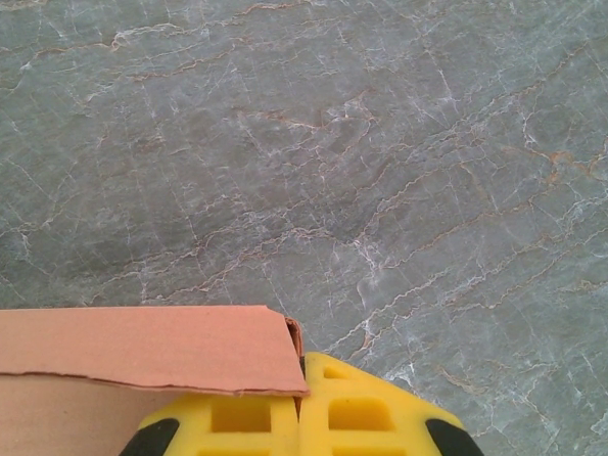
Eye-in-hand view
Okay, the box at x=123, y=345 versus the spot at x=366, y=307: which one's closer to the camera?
The box at x=123, y=345.
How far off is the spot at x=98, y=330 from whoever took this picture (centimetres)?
9.4 cm.
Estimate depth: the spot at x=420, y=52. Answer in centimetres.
26.7 cm.
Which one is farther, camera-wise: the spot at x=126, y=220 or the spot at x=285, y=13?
The spot at x=285, y=13.
